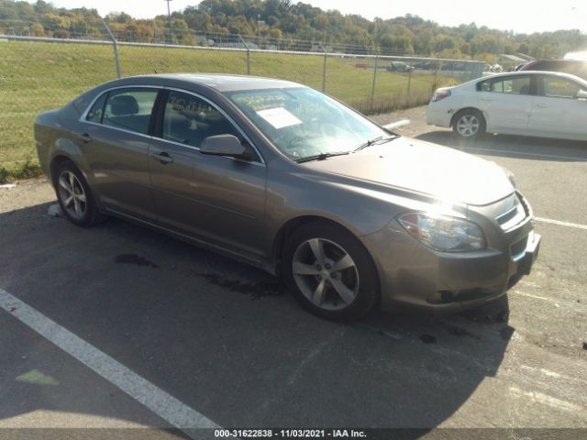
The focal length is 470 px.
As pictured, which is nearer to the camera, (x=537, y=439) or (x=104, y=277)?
(x=537, y=439)

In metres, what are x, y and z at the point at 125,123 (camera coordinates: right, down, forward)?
(-1.57, -0.90, 4.38)

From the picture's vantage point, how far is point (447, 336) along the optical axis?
10.4 ft

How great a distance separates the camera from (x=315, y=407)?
2.51 m

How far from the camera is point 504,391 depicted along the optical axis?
2654 mm

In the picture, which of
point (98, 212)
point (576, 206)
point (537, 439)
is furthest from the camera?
point (576, 206)

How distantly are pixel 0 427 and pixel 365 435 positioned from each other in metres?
1.83

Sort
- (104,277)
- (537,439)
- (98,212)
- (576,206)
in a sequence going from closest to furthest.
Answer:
(537,439) → (104,277) → (98,212) → (576,206)

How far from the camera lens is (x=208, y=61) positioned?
2492 cm

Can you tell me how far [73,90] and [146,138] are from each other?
17.4 meters

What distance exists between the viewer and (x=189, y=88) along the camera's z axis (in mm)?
3924

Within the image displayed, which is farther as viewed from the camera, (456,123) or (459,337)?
(456,123)

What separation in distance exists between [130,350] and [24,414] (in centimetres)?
67

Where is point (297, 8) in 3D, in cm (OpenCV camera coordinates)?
(49, -2495, 5538)

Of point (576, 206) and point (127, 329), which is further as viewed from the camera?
point (576, 206)

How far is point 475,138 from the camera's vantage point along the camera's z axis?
1034 centimetres

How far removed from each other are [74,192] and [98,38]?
32.1ft

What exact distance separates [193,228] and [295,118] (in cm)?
124

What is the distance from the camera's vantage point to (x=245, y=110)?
12.0ft

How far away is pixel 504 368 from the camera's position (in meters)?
2.86

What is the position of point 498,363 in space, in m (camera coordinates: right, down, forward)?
(1.27, 0.89, 2.90)

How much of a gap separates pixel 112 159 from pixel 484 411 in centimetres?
367

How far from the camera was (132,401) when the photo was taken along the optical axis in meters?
2.54
